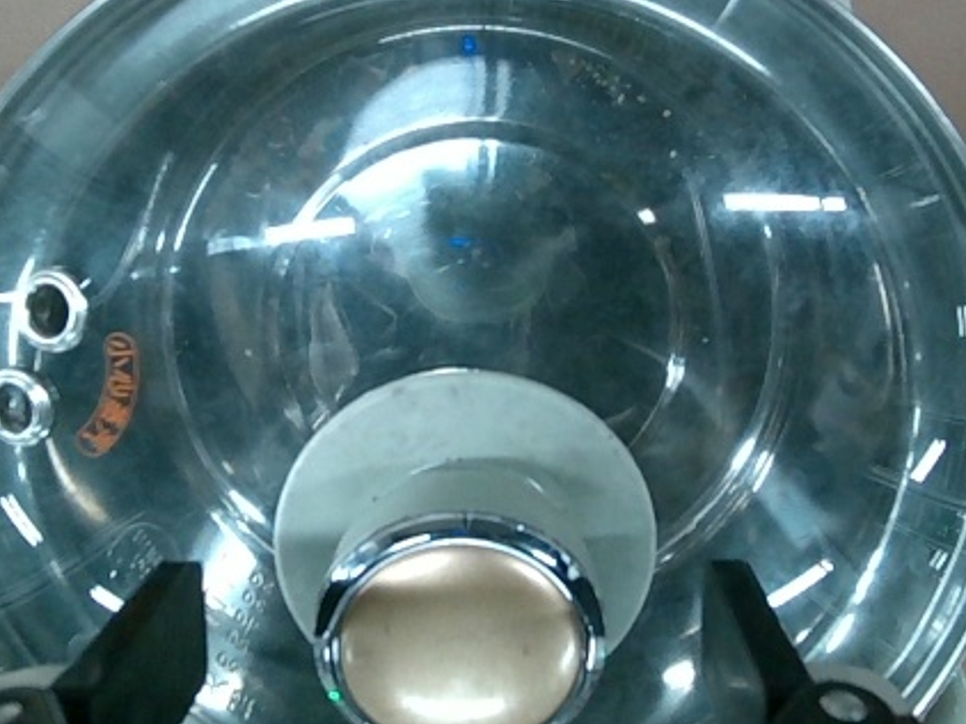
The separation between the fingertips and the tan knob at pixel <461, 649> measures 0.032 m.
